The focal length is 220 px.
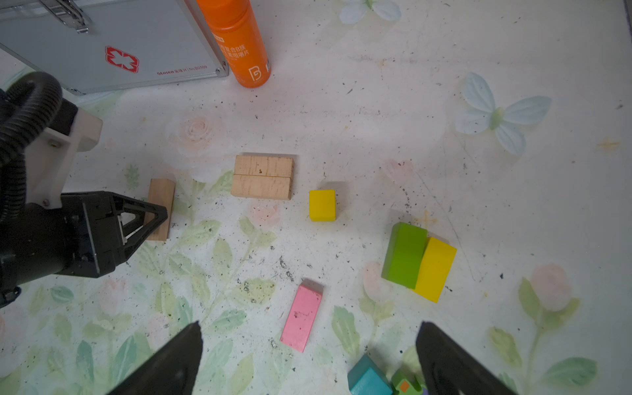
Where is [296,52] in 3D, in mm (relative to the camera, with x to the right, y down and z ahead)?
(-19, -215, 324)

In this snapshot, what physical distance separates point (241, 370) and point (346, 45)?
1.382 ft

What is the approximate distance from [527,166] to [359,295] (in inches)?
9.79

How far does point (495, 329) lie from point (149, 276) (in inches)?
16.21

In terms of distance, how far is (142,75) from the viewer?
31.8 cm

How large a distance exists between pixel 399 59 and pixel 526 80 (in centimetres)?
16.0

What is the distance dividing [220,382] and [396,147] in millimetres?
340

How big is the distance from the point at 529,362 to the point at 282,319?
0.871ft

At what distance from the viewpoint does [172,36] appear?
10.45 inches

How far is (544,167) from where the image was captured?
0.264m

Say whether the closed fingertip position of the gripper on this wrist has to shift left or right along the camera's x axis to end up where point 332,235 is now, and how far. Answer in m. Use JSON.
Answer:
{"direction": "right", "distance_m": 0.029}

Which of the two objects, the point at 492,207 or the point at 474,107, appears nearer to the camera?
the point at 492,207

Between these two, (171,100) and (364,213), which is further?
(171,100)

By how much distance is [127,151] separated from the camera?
1.055 ft

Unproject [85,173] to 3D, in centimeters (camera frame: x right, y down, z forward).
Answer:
(-32.7, -4.9, 32.2)

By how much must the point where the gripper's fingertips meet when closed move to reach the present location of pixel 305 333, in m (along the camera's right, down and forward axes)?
(-0.003, 0.077, 0.148)

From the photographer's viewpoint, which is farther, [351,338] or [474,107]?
[474,107]

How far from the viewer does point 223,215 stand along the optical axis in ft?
0.951

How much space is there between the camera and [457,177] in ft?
0.889

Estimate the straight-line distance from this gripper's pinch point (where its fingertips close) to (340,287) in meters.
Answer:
0.174

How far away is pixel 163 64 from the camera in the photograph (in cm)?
30.1

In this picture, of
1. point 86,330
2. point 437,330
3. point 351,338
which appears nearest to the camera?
point 437,330

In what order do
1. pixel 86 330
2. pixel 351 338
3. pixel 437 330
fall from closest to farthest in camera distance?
pixel 437 330 → pixel 351 338 → pixel 86 330

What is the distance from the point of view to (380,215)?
271mm

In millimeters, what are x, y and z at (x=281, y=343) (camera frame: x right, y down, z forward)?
(-32, 145, 256)

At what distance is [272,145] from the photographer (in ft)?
0.987

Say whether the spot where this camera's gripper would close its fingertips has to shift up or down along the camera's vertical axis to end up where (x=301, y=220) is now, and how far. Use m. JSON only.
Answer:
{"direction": "up", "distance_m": 0.036}
